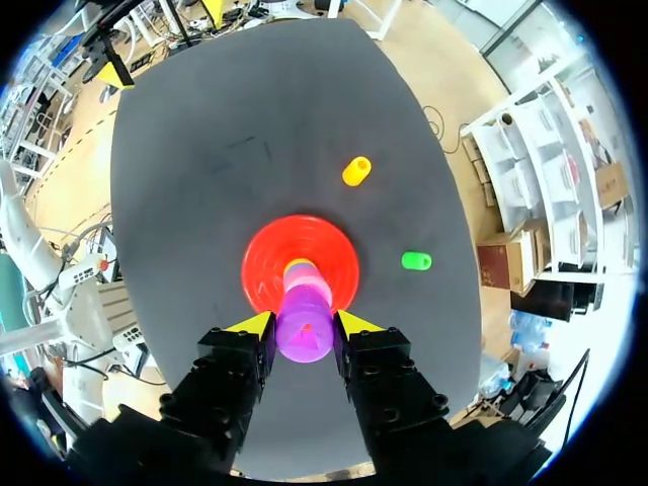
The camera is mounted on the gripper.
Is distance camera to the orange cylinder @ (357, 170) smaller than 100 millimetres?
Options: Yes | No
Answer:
No
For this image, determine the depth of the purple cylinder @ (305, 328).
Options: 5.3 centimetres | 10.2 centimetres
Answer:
10.2 centimetres
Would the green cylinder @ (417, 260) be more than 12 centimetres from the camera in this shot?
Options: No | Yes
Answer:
Yes
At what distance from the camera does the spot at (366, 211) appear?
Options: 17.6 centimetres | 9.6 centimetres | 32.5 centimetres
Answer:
32.5 centimetres
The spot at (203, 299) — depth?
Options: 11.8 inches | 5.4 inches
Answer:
11.8 inches
